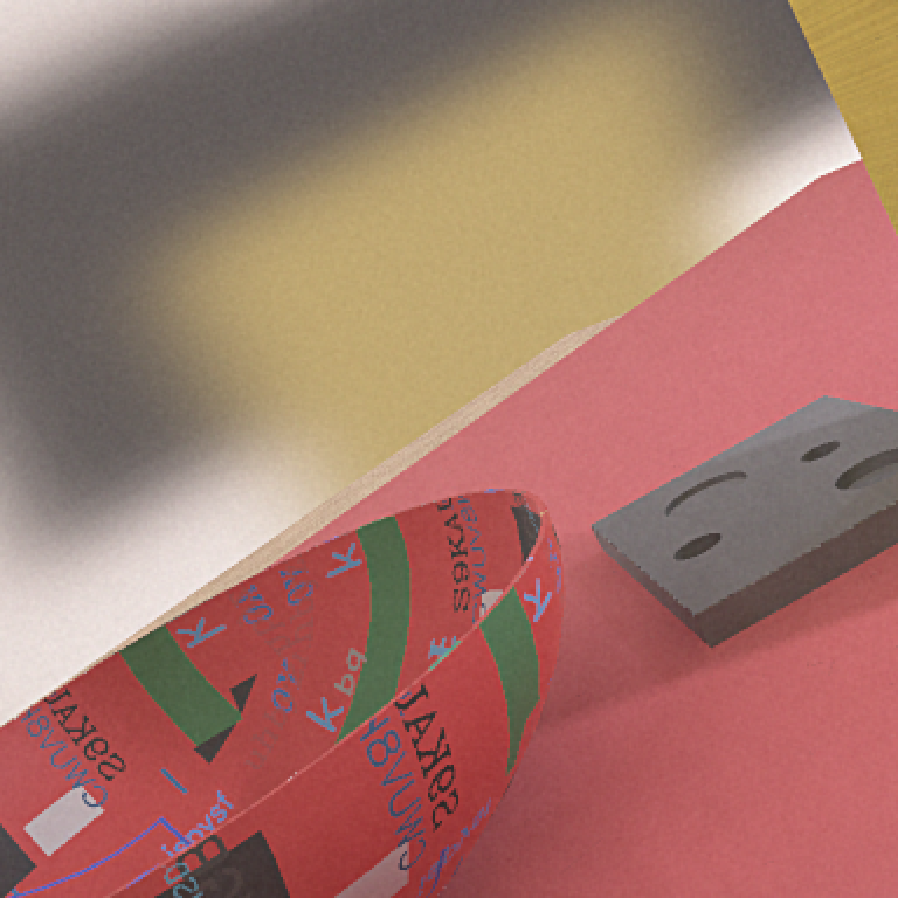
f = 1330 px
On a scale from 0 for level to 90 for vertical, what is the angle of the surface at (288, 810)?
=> 82 deg
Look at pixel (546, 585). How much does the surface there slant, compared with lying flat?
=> 77 deg
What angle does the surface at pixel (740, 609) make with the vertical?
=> 1 deg
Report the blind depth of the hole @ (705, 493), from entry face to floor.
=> 3 mm
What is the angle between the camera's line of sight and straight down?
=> 81 deg
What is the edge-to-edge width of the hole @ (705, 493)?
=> 37 mm
